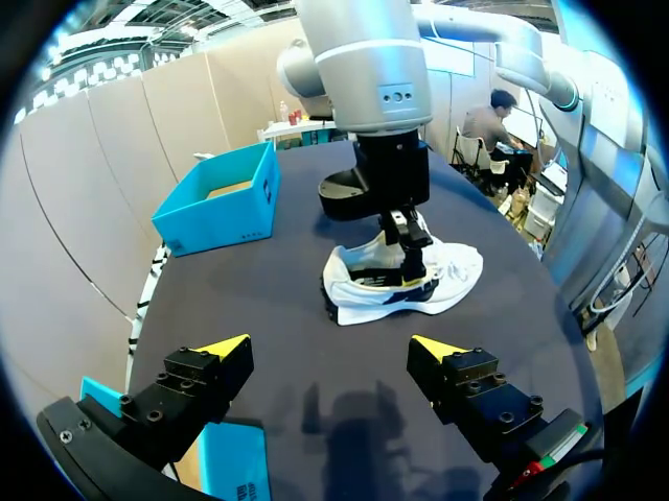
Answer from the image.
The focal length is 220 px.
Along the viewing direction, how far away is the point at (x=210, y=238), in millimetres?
489 mm
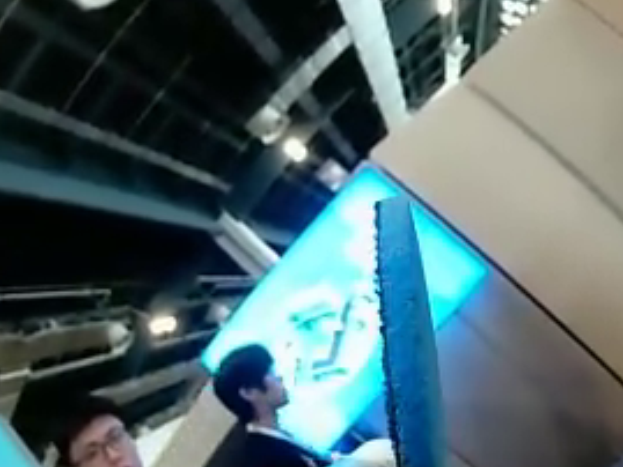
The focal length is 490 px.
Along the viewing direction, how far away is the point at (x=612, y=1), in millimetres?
1919 mm
